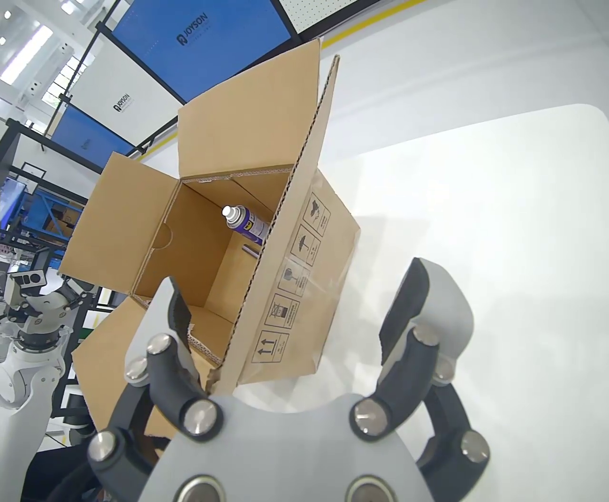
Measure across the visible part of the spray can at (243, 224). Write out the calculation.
Physical size ≈ 4.2 cm
Edges: (238, 233), (251, 212)
Size in the image = √((251 - 238)² + (233 - 212)²) = 25 px
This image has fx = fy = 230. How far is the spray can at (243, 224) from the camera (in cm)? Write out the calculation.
Depth = focal length × physical size / size in the image = 230 × 4.2 / 25 = 38.6 cm
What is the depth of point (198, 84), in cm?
212.3
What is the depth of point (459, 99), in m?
1.027
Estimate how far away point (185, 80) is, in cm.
209.2
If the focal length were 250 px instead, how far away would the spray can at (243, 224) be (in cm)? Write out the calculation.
Depth = focal length × physical size / size in the image = 250 × 4.2 / 25 = 42.0 cm
